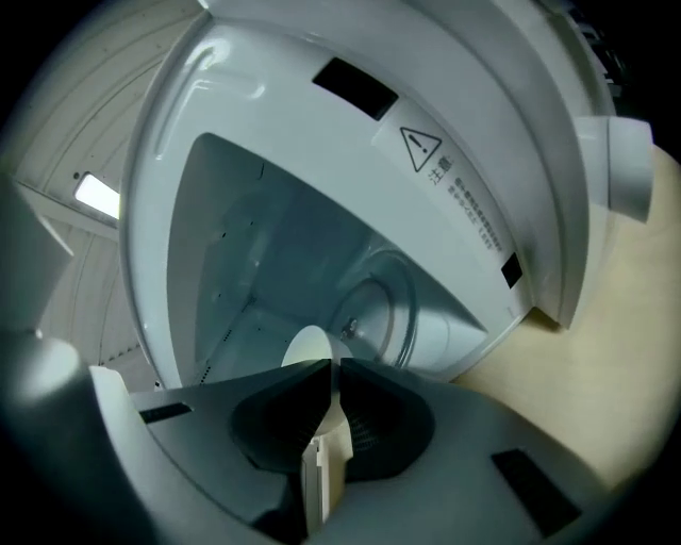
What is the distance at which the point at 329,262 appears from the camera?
1.116 ft

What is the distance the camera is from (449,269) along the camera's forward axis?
6.1 cm

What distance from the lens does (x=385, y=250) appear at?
0.263 metres

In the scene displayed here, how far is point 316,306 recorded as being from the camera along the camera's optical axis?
38.2cm

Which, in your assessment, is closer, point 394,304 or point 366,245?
point 394,304

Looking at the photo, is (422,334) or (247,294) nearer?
(422,334)

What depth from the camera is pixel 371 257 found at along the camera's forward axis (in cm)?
29.8

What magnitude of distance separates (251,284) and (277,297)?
67 millimetres

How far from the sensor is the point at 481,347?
0.303 feet

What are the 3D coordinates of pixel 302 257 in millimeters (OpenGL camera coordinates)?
(-72, 44, -331)

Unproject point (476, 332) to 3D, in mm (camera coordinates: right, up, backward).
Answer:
(100, -39, -91)

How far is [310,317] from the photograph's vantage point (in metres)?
0.393

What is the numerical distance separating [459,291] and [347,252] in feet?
0.899

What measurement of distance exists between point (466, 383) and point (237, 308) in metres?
0.366

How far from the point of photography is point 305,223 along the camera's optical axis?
293 millimetres

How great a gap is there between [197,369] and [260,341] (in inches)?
5.53

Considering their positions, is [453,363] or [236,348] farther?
[236,348]
